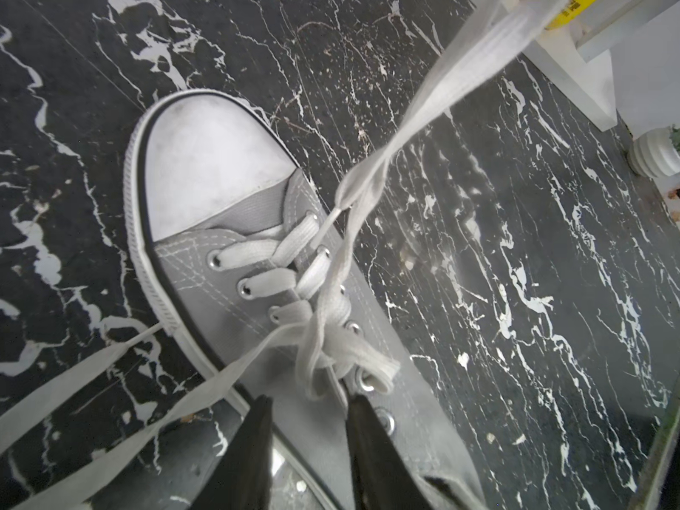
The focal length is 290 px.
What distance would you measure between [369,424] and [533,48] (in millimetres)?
444

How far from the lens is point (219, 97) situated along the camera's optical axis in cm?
11.9

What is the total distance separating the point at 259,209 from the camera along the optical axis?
0.380 ft

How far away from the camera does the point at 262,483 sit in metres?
0.078

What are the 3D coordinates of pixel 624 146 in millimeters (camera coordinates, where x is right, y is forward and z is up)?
(404, 443, 146)

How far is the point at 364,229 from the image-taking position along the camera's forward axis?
0.631 ft

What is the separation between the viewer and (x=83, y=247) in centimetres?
11.6

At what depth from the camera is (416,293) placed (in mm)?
202

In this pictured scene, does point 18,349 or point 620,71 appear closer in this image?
point 18,349

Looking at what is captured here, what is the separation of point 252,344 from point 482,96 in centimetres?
31.4

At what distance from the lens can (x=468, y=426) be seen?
0.201 metres

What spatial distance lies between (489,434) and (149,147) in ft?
0.839

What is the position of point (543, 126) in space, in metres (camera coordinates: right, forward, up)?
(0.229, 0.343, 0.137)

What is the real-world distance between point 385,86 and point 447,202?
0.101m

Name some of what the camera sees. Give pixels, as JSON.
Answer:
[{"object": "white flat lace", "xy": [423, 110]}]

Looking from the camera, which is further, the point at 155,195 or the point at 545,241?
the point at 545,241

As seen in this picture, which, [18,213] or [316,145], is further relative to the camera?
[316,145]

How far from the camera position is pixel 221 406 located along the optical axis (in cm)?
13.1
